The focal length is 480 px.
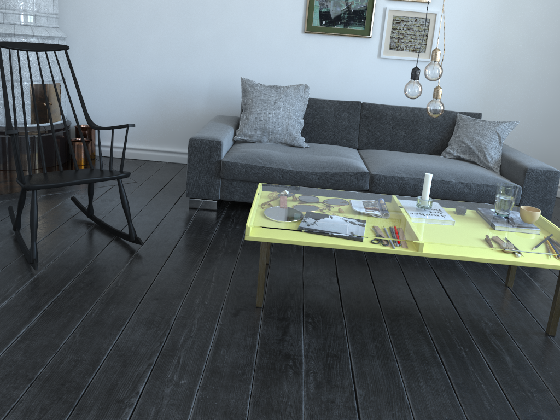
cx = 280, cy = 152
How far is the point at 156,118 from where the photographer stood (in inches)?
167

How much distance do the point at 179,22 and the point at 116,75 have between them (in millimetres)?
722

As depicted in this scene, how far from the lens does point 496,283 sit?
98.0 inches

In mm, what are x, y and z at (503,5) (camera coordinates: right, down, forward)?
(1817, -1196, 3908)

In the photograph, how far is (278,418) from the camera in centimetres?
147

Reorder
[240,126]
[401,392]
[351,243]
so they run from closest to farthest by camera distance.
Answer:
[401,392], [351,243], [240,126]

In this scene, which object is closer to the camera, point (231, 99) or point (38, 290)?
point (38, 290)

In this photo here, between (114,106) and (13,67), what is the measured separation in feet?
2.88

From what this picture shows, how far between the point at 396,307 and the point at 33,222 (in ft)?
5.59

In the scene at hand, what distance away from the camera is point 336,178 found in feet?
10.0

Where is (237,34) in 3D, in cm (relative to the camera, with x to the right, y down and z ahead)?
(-36, -100, 405)

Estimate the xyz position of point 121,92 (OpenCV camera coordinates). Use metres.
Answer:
(-1.39, -0.53, 4.20)

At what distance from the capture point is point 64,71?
12.9ft

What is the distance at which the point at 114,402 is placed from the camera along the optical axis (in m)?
1.48

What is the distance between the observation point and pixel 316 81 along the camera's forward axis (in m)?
4.11

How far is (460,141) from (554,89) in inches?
45.9

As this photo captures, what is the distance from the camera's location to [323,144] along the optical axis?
3711mm

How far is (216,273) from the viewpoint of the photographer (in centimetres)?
235

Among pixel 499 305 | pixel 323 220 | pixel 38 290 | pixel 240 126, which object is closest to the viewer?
pixel 38 290

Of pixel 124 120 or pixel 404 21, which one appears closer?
pixel 404 21

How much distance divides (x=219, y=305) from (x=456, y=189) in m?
1.73

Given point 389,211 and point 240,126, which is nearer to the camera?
point 240,126

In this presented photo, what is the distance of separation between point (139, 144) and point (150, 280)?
2269 mm
